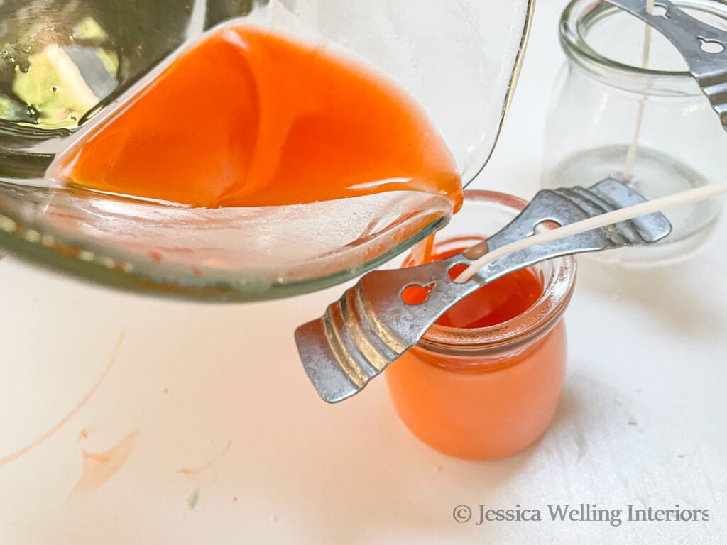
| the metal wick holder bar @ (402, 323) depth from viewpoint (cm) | 28.7 |
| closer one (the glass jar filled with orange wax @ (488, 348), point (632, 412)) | glass jar filled with orange wax @ (488, 348) |
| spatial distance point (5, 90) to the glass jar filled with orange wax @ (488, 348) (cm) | 16.8 |
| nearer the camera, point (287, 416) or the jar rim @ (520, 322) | jar rim @ (520, 322) |
